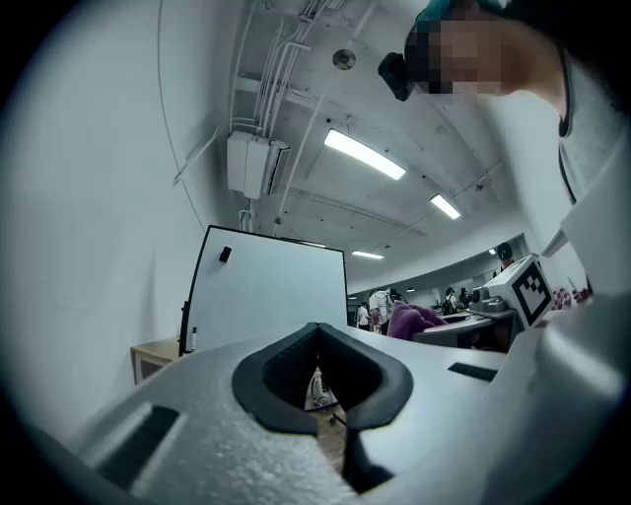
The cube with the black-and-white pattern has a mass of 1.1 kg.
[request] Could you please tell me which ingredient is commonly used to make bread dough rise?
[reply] Yeast
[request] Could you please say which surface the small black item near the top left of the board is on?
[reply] The whiteboard
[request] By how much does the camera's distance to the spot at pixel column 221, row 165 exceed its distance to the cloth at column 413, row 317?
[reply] 1.79 metres
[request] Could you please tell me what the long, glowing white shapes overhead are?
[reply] They are ceiling lights.
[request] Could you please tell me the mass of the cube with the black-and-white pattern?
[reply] 1.1 kg
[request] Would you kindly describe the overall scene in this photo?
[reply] This is a wide, fisheye view of an indoor workspace with white walls, exposed pipes and bright lights overhead. A dark gripper is in the foreground, with a board behind it and a person leaning in at the upper right. Other people and some desks can be seen in the background.
